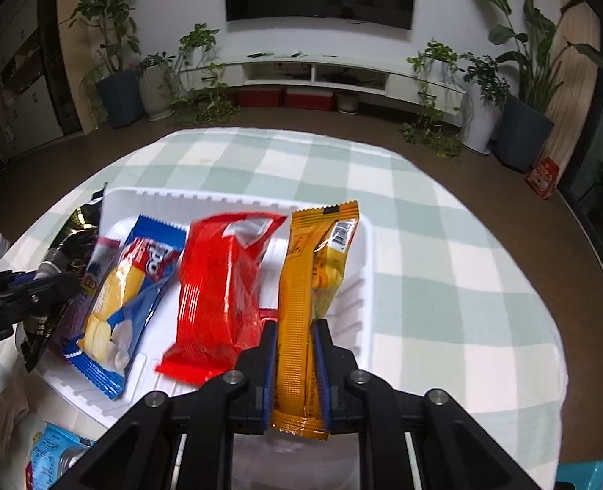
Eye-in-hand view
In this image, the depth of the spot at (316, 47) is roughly 153.4 cm.
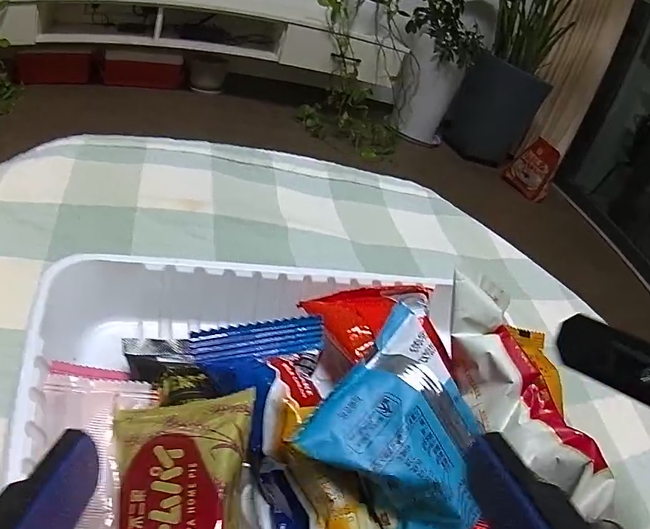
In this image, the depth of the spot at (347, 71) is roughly 197.0 cm.
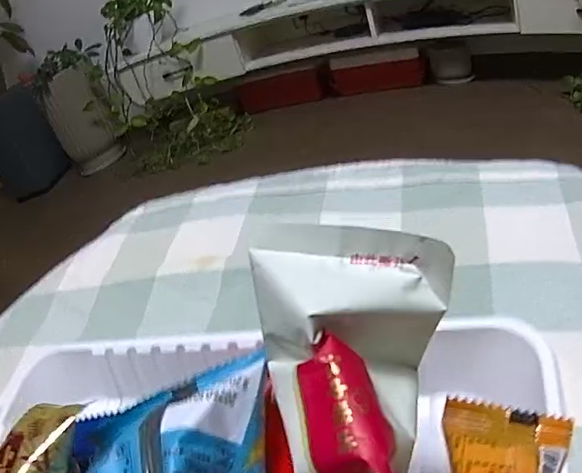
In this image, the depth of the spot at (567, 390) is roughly 18.5 cm.
